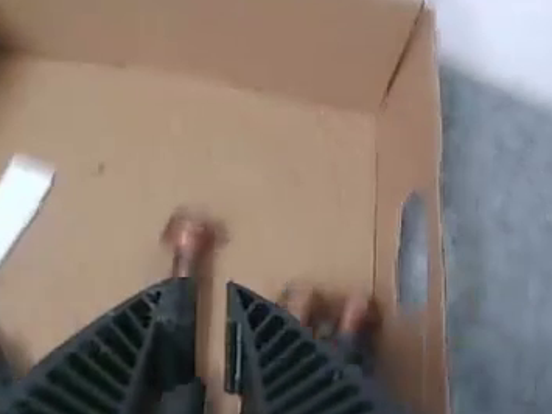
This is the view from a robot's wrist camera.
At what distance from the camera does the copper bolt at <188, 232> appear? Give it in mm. 256 mm
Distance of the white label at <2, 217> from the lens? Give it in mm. 263 mm
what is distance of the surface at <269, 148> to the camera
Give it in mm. 301 mm
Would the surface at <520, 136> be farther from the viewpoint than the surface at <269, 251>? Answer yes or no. yes
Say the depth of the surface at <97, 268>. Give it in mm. 260 mm
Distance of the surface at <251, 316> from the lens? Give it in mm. 115 mm
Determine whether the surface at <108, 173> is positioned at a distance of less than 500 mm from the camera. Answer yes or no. yes
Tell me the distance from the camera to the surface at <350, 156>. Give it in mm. 304 mm
